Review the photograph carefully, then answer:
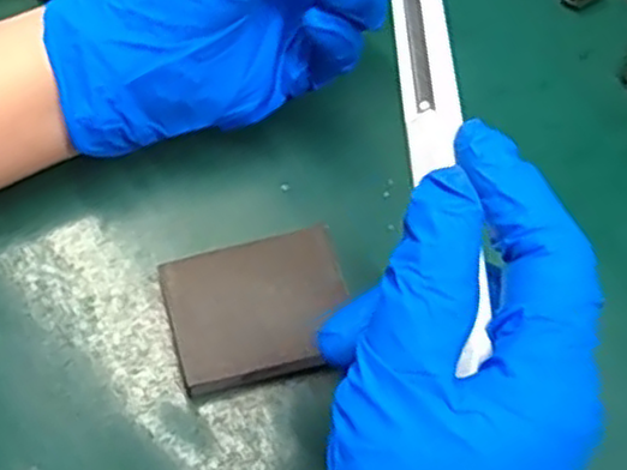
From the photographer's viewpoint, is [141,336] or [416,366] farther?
[141,336]

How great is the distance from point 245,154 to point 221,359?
101 mm

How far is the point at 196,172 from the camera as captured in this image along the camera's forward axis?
0.36 meters

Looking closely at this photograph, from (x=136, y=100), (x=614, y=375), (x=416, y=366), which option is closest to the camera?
(x=416, y=366)

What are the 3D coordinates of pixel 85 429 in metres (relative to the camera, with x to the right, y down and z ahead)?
(-0.087, 0.075, 0.309)

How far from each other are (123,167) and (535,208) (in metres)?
0.19

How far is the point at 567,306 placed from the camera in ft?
0.69

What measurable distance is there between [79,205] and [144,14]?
0.302 ft

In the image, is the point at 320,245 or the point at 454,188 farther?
the point at 320,245

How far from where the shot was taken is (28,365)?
315 millimetres

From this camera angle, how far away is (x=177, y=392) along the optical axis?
0.32m

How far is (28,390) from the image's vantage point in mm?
312

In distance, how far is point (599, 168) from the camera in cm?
38.1

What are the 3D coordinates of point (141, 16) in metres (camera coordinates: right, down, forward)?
(-0.062, -0.079, 0.289)

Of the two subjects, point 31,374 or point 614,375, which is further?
point 614,375

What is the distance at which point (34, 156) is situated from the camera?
312mm

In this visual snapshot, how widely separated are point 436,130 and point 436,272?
0.159ft

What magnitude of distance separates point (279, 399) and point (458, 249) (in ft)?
0.44

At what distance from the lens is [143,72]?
29.8 centimetres

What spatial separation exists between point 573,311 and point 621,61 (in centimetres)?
22.8

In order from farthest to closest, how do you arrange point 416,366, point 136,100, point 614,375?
point 614,375 > point 136,100 > point 416,366

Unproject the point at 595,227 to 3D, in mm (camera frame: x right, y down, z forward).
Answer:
(120, -4, 371)

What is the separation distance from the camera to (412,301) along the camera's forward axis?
0.22 meters
